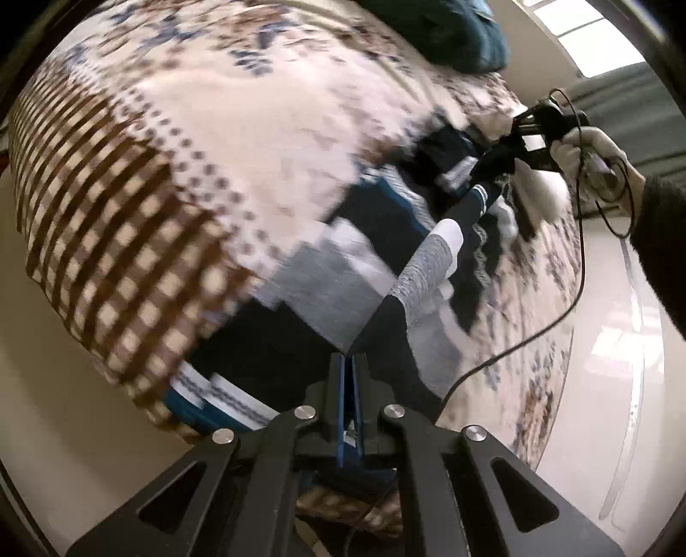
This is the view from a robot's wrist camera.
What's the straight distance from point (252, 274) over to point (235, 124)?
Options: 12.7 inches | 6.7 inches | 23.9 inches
6.7 inches
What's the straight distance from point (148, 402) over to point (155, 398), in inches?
0.3 inches
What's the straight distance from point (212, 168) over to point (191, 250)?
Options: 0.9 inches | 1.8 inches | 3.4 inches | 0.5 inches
3.4 inches
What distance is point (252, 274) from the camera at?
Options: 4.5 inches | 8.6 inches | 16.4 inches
8.6 inches
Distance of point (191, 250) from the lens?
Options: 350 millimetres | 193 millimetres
193 millimetres
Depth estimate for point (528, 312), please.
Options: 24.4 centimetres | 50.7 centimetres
50.7 centimetres
